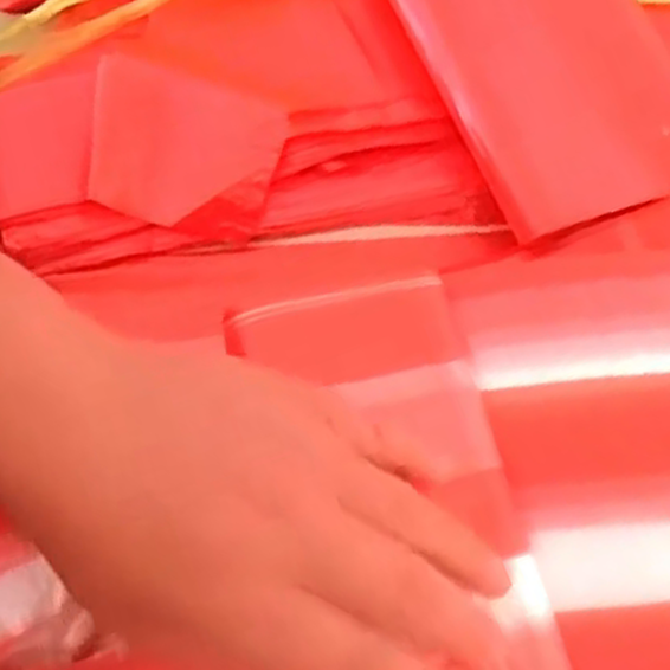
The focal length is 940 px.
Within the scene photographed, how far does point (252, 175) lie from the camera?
42.0 centimetres

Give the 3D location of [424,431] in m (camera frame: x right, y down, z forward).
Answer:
(0.030, 0.031, 0.349)

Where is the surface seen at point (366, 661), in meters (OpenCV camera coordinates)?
(0.008, 0.092, 0.299)

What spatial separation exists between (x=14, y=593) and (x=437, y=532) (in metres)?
0.153

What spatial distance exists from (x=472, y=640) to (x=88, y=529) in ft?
0.422

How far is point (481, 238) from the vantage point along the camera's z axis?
44.4cm

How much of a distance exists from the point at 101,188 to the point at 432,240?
0.510 feet

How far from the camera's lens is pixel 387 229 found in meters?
0.443

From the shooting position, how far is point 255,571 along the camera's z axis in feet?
0.939

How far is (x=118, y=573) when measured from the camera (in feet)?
0.929

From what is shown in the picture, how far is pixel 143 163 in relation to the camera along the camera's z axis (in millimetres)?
422

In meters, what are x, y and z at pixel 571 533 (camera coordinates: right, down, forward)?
(0.082, 0.067, 0.364)

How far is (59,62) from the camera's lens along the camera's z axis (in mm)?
436

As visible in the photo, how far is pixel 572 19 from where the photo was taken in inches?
17.81

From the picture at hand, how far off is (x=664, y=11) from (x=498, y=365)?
0.217 m

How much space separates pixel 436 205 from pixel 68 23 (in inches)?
7.86

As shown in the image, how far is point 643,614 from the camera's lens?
353 mm
